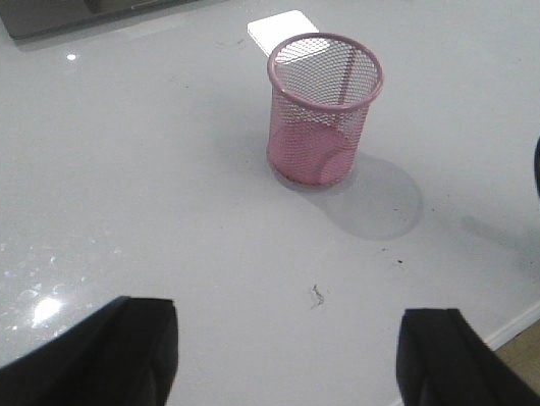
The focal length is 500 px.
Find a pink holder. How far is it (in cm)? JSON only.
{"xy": [325, 75], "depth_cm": 42.9}
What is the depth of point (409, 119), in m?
0.502
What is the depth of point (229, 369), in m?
0.345
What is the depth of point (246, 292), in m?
0.380
